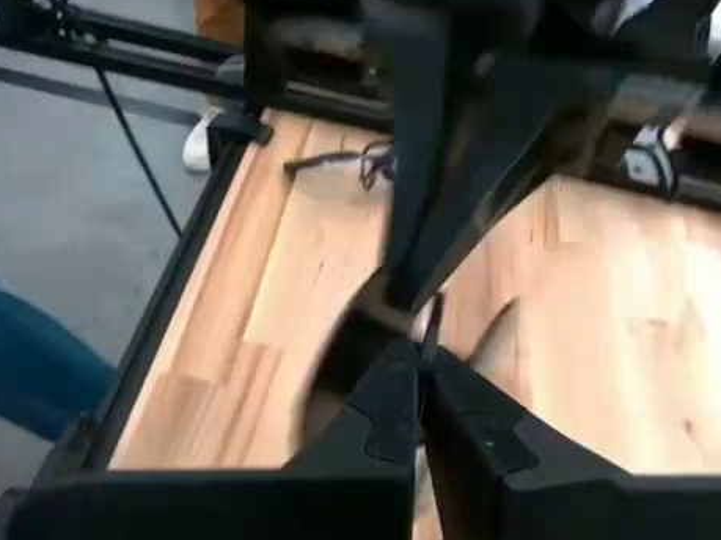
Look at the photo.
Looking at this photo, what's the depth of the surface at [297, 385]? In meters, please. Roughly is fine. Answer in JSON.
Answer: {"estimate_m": 0.35}
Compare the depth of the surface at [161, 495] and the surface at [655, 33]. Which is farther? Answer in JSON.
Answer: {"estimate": "surface at [655, 33]"}
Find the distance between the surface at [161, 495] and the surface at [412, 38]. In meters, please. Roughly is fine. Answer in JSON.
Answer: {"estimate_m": 0.13}
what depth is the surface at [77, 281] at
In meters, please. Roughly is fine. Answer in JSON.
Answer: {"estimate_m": 1.21}
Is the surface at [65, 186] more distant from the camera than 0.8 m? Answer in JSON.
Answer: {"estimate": true}
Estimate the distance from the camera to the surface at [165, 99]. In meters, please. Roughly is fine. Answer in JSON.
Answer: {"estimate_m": 1.66}
